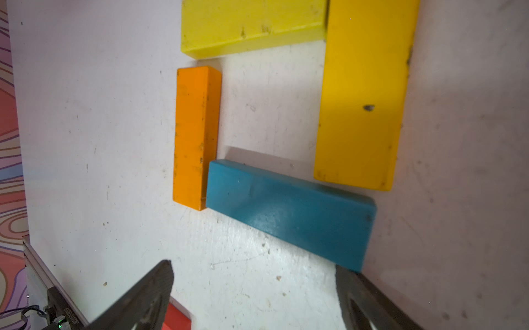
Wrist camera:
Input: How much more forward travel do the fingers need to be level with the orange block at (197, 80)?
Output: 6.4 cm
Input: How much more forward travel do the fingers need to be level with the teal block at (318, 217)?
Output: 0.7 cm
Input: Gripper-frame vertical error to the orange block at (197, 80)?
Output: 8.0 cm up
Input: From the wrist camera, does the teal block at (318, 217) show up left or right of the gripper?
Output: right
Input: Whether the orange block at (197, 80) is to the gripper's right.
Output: no
